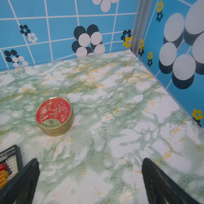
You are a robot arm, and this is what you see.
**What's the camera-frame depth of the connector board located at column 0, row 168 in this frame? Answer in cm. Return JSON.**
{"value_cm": 23.6}

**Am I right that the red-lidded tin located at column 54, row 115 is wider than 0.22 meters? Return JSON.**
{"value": false}

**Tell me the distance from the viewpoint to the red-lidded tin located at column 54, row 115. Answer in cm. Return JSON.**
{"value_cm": 29.5}

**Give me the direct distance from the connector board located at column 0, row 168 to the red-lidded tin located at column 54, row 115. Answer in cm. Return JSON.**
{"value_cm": 14.6}

